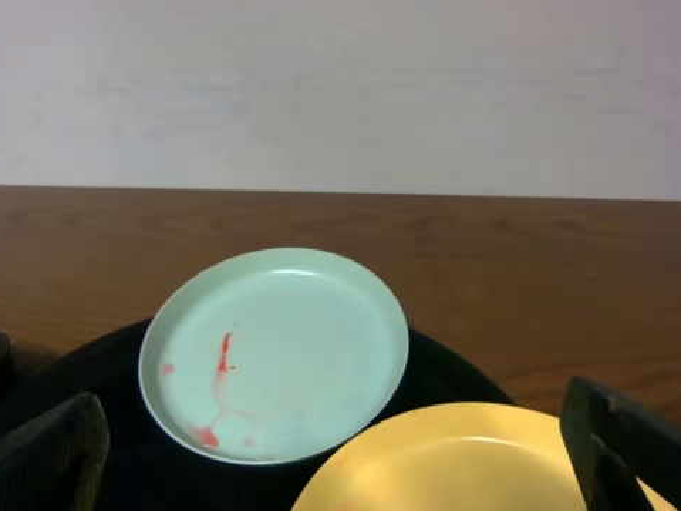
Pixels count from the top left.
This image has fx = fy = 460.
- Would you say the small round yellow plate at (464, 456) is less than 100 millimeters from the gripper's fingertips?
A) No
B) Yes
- A
